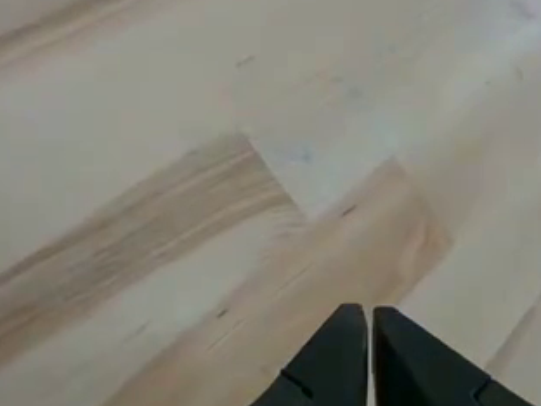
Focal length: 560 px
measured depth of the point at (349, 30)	0.228 metres
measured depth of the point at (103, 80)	0.182 metres
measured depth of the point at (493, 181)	0.238 metres
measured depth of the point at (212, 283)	0.178 metres
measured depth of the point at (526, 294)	0.230 metres
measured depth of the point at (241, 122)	0.198 metres
